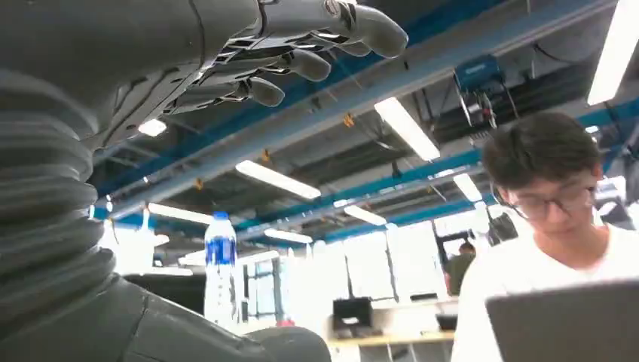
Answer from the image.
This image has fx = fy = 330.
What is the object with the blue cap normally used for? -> Holding drinking water
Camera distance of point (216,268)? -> approximately 0.657 m
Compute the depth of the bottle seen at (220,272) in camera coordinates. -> approximately 0.654 m
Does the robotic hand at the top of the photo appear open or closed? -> Open, with fingers extended
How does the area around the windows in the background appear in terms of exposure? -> Bright and overexposed
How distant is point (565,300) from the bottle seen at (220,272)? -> approximately 0.570 m
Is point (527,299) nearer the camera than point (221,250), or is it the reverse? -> point (527,299)
